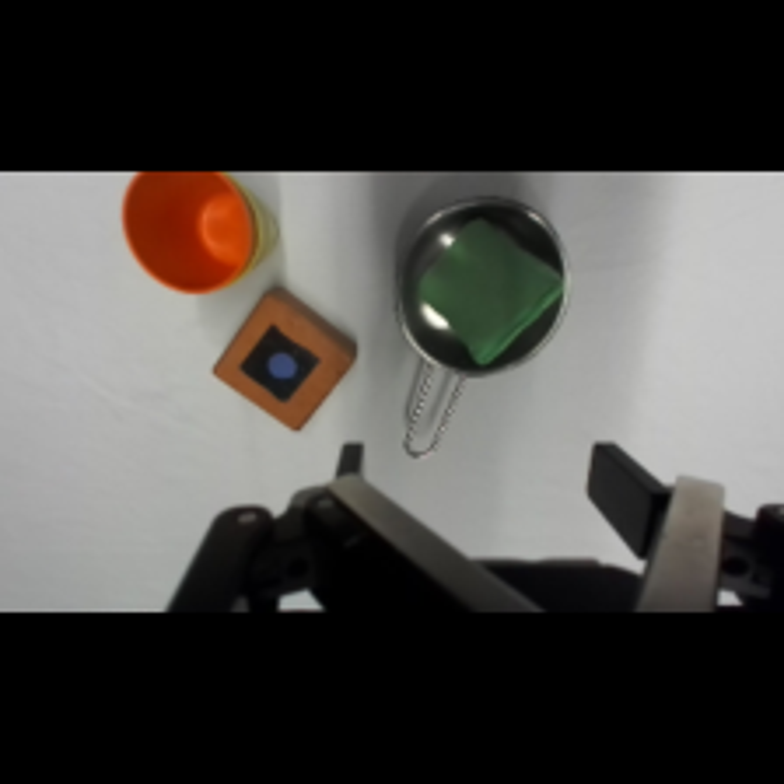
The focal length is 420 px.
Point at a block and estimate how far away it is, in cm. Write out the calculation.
Pixel: (288, 362)
Edges: (242, 327), (332, 394)
Size in pixels = sqrt((332 - 242)^2 + (394 - 327)^2) = 112 px
True size: about 9.2 cm
Distance = focal length * true size / size in pixels = 420 * 9.2 / 112 = 34.5 cm
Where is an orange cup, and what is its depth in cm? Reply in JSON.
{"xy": [197, 232], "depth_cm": 34.4}
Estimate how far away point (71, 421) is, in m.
0.417
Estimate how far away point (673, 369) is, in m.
0.397
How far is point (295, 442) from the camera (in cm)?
42.3
